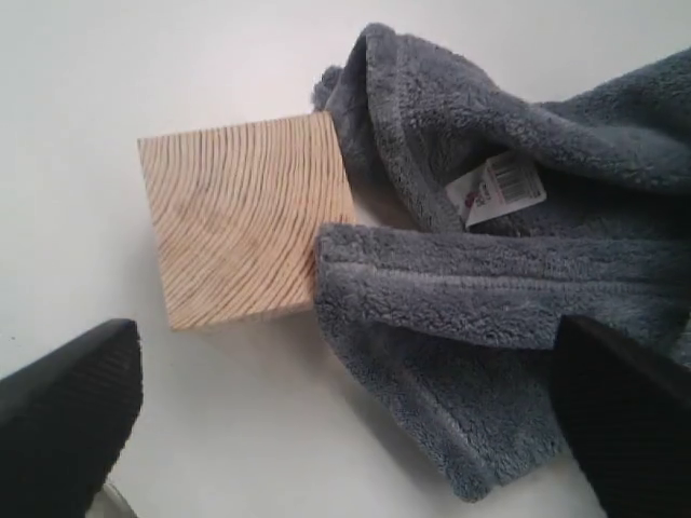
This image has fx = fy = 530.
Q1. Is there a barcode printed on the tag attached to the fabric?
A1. Yes, the tag has a barcode on it.

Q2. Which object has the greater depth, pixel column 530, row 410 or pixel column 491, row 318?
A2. pixel column 530, row 410

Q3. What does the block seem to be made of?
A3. Wood

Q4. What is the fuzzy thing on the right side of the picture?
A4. A grey towel or cloth

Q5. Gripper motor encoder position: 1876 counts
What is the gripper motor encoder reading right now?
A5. The gripper motor encoder reads 1876 counts.

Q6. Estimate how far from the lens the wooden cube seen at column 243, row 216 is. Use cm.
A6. 21.2 cm

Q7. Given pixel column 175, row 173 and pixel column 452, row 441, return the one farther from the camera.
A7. pixel column 452, row 441

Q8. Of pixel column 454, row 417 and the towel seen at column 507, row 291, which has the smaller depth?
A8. the towel seen at column 507, row 291

